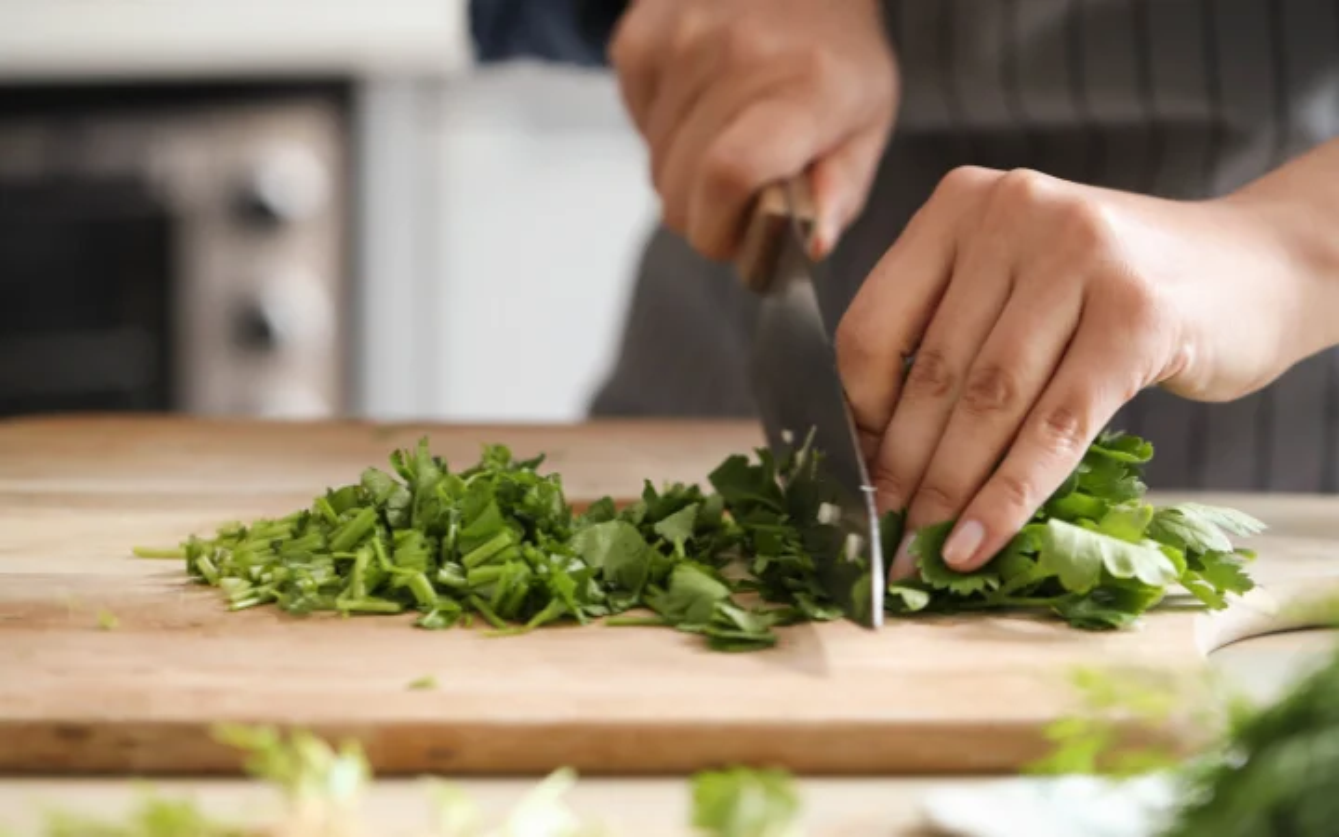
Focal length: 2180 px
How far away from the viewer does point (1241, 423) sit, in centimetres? 88.0
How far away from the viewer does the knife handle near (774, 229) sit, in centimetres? 75.7
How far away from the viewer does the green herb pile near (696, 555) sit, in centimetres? 65.6
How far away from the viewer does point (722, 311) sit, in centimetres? 101.4
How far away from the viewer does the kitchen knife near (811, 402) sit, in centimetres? 67.0
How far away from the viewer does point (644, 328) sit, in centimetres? 106.2
